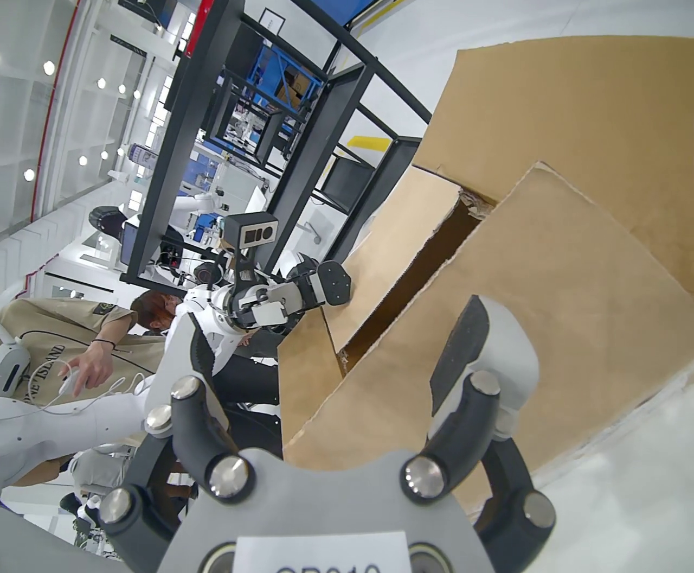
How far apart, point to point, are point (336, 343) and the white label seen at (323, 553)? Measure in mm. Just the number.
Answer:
283
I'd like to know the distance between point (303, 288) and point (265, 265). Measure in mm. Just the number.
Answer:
466
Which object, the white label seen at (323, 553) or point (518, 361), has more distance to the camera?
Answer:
point (518, 361)
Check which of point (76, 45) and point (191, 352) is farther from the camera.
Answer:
point (76, 45)
